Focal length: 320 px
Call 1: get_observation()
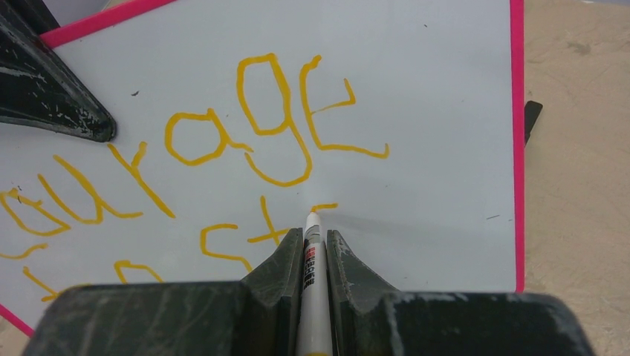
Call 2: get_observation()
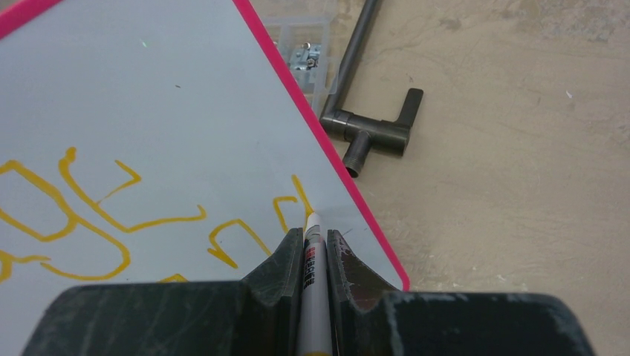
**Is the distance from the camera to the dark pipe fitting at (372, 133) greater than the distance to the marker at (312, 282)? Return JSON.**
{"result": true}

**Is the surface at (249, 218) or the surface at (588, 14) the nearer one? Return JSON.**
{"result": "surface at (249, 218)"}

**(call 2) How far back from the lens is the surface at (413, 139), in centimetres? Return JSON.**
{"result_cm": 32.0}

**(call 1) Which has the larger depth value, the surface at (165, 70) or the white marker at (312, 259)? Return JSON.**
{"result": "surface at (165, 70)"}

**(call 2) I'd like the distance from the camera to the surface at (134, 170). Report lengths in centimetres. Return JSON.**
{"result_cm": 14.4}

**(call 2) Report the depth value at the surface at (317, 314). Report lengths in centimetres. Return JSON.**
{"result_cm": 8.4}

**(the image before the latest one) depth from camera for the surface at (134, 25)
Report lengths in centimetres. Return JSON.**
{"result_cm": 13.7}

